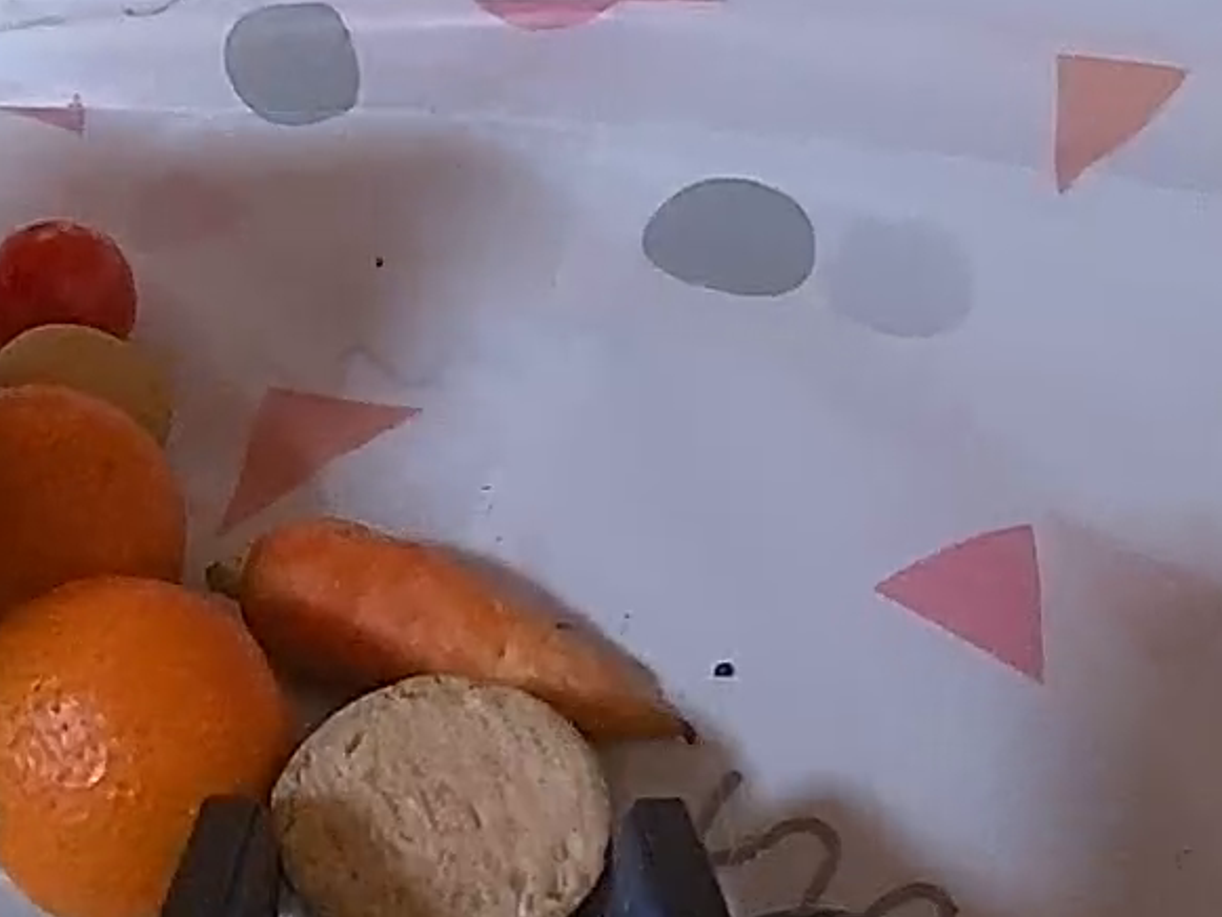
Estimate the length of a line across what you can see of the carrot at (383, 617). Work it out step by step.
Actual size ≈ 5.6 cm
Opposite edges: (234, 583), (658, 681)
Size in the image = sqrt((658 - 234)^2 + (681 - 583)^2) = 435 px
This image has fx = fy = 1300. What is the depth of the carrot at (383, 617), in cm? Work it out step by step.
Distance from the camera = focal length * actual size / size in the image = 1300 * 5.6 / 435 = 16.7 cm
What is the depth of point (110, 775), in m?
0.128
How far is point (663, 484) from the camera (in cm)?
18.8
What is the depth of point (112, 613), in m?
0.136
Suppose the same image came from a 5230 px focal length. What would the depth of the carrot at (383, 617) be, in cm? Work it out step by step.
Distance from the camera = focal length * actual size / size in the image = 5230 * 5.6 / 435 = 67.3 cm
